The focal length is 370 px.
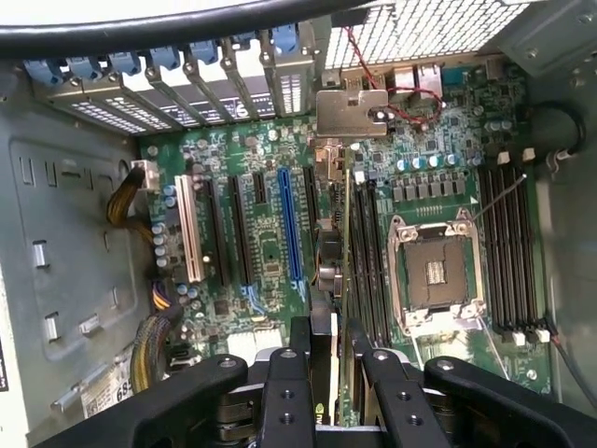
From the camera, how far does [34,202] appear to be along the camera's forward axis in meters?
0.18

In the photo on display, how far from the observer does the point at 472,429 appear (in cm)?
9.6

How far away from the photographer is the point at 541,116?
284 millimetres

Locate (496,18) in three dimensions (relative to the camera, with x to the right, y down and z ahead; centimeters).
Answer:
(11.5, -12.2, 21.1)

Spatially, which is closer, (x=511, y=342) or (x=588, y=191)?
(x=588, y=191)

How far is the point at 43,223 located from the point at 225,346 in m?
0.17

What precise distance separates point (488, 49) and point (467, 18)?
0.07 meters

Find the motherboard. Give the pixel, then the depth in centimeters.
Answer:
[267,270], 30.6 centimeters

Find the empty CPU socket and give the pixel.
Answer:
[437, 270]

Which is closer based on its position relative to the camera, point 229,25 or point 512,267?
point 229,25

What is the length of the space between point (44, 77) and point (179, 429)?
0.18 meters

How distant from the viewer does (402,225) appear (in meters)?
0.30

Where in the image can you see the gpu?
(346, 232)

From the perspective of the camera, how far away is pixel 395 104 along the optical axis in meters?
0.30

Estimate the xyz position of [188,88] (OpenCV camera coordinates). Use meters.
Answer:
(-0.063, -0.081, 0.210)

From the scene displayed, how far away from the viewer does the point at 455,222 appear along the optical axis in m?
0.30

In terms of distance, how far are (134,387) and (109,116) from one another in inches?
6.85

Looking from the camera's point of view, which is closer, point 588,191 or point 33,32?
point 33,32

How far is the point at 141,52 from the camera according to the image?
18.2cm

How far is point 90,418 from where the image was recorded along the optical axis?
0.08 meters
